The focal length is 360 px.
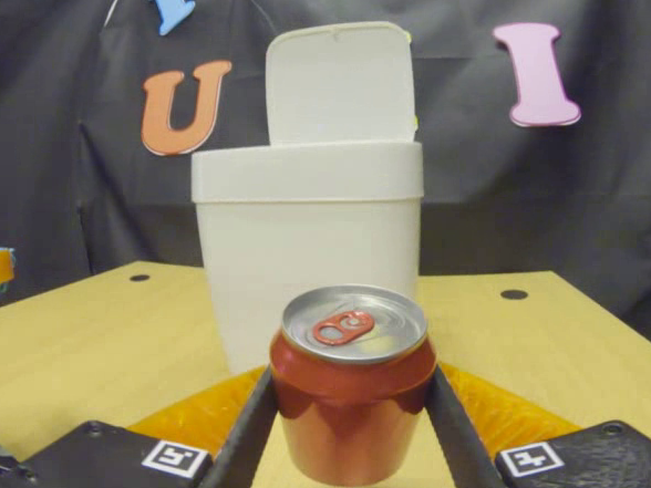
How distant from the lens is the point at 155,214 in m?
0.965

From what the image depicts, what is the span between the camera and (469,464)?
0.072 m

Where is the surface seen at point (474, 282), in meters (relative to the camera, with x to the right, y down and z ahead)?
(0.320, 0.100, 0.719)

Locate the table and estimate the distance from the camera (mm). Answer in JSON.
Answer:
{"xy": [586, 370], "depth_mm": 334}

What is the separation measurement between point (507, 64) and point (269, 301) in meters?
0.752

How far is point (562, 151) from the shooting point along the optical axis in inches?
24.72

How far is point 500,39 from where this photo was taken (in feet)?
2.011

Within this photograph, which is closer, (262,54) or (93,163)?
(262,54)

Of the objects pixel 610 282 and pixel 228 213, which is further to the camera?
pixel 610 282

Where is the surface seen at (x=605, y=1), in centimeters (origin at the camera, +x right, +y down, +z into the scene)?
(68.8, -67.7, 45.9)

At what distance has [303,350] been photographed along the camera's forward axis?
11.2cm

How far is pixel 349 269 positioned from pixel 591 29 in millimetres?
879

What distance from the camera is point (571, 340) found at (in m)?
0.415

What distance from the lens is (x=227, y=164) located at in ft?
0.905

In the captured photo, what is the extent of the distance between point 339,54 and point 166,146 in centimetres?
70.9

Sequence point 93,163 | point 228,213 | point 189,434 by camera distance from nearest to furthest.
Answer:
point 189,434
point 228,213
point 93,163

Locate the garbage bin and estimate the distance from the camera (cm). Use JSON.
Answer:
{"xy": [307, 253], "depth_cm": 28.2}

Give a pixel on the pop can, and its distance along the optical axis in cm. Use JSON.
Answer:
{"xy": [353, 386], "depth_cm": 10.6}

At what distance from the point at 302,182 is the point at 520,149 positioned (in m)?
0.614

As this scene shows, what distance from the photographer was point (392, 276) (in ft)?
0.898
